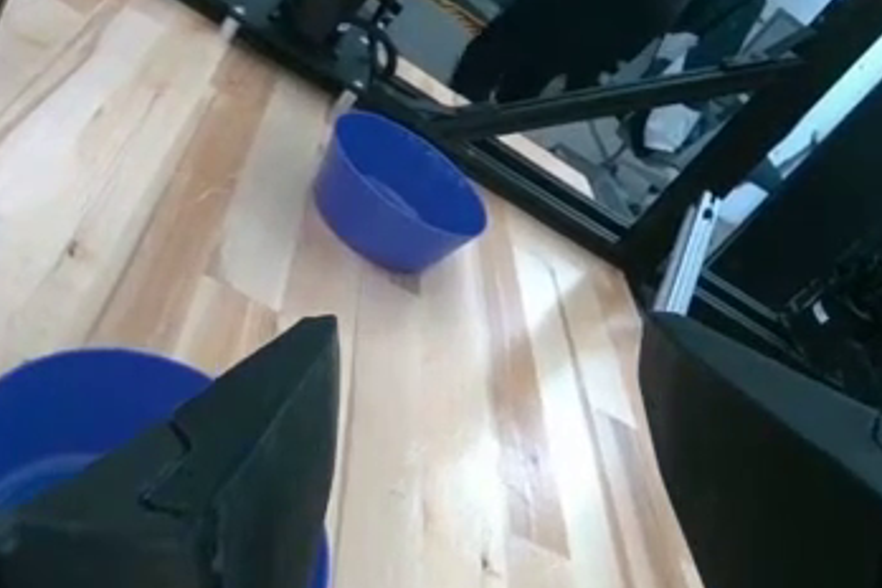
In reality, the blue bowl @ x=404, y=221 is 4 inches wide.
